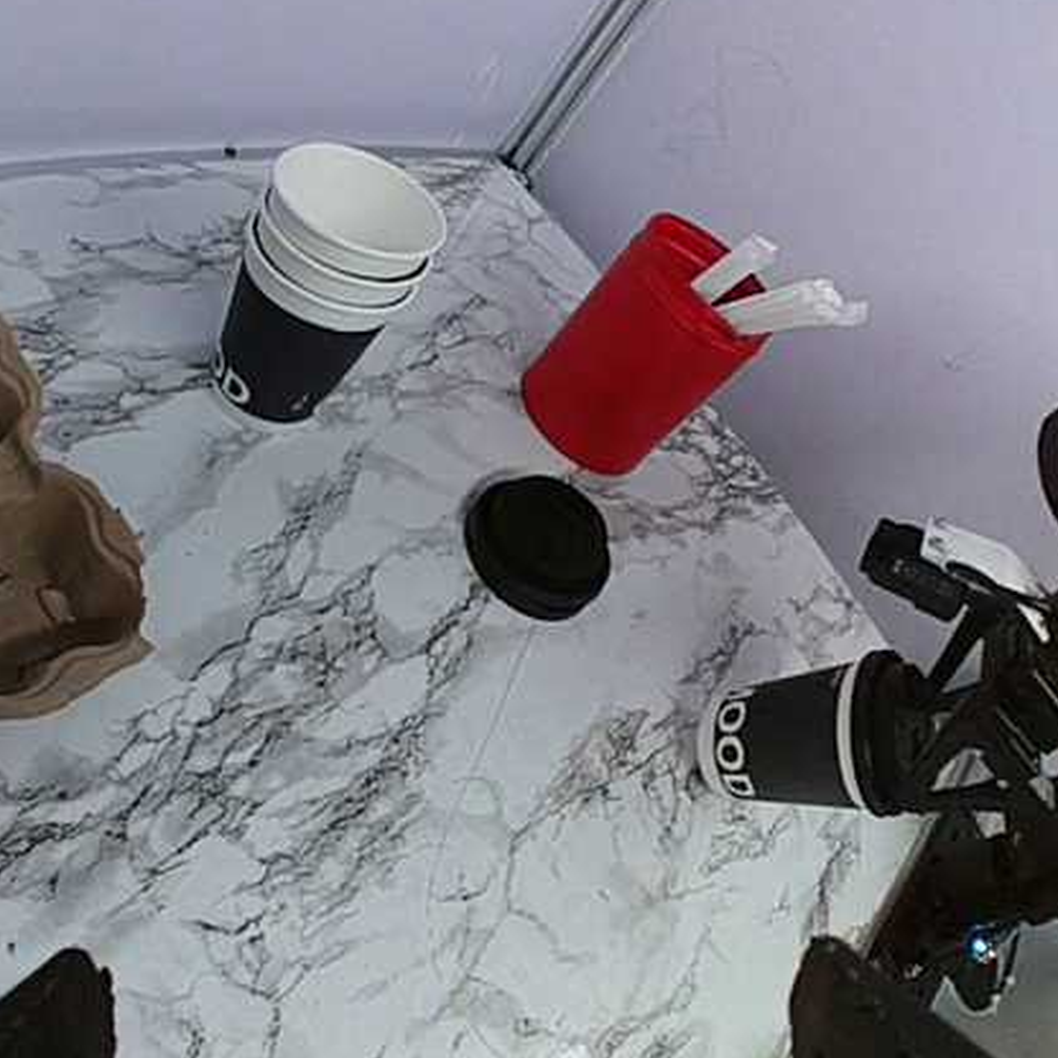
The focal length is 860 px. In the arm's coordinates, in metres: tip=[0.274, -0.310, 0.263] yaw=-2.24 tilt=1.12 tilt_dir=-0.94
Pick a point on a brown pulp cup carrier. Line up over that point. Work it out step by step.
Brown pulp cup carrier: pixel (8, 562)
Spot straight below the gripper: (131, 1043)
Gap right in the image ~ -0.085 m
Gap up in the image ~ 0.190 m
Image right, in the arm's axes = (cos(yaw), sin(yaw)) = (cos(-2.24), sin(-2.24)) = (-0.620, -0.784)
Image up, in the arm's axes = (-sin(yaw), cos(yaw)) = (0.784, -0.620)
Move = gap right * image right + gap up * image up = -0.085 * (-0.620, -0.784) + 0.190 * (0.784, -0.620) = (0.202, -0.051) m
New position = tip + move = (0.274, -0.310) + (0.202, -0.051) = (0.476, -0.361) m
Distance to move = sqrt(0.202**2 + (-0.051)**2) = 0.208 m
Lined up before moving (within 0.02 m)? 0.208 >= 0.02, so no
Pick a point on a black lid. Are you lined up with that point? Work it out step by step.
Black lid: pixel (536, 536)
Spot straight below the gripper: (131, 1043)
Gap right in the image ~ 0.181 m
Gap up in the image ~ 0.279 m
Image right, in the arm's axes = (cos(yaw), sin(yaw)) = (cos(-2.24), sin(-2.24)) = (-0.620, -0.784)
Image up, in the arm's axes = (-sin(yaw), cos(yaw)) = (0.784, -0.620)
Move = gap right * image right + gap up * image up = 0.181 * (-0.620, -0.784) + 0.279 * (0.784, -0.620) = (0.107, -0.315) m
New position = tip + move = (0.274, -0.310) + (0.107, -0.315) = (0.381, -0.625) m
Distance to move = sqrt(0.107**2 + (-0.315)**2) = 0.333 m
Lined up (within 0.02 m)? 0.333 >= 0.02, so no
